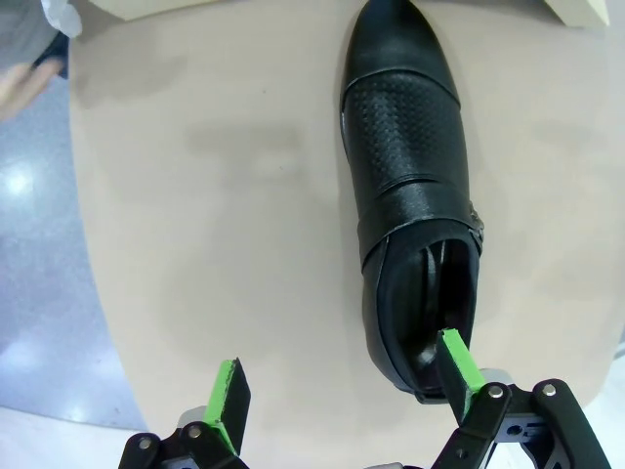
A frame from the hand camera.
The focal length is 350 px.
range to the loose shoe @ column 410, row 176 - 7 in.
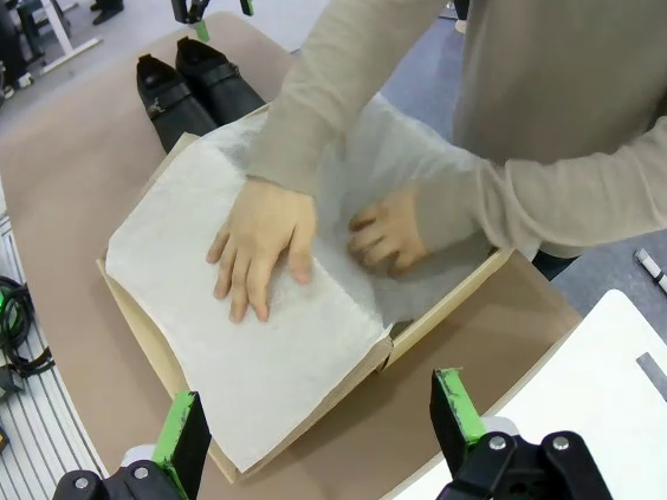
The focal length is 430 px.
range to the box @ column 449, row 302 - 16 in.
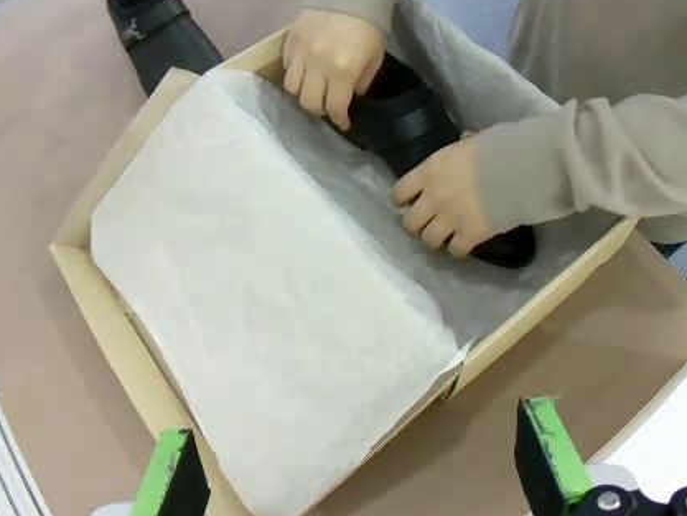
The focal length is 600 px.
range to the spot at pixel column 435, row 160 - 17 in.
